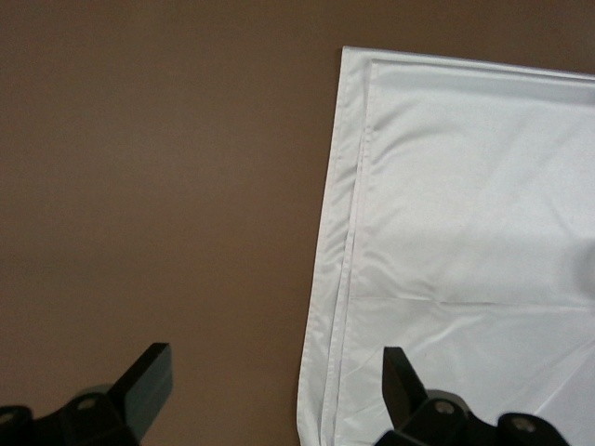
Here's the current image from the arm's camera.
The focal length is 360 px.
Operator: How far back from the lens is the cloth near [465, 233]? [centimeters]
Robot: 55.5 centimeters
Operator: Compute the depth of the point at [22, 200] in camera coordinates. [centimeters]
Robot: 54.9 centimeters
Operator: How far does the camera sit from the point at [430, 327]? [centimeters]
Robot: 56.9 centimeters
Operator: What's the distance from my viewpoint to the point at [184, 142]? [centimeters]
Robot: 54.5 centimeters
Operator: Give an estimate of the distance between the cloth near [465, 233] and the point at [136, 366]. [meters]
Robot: 0.531 meters
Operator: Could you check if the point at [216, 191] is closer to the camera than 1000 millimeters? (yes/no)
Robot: Yes
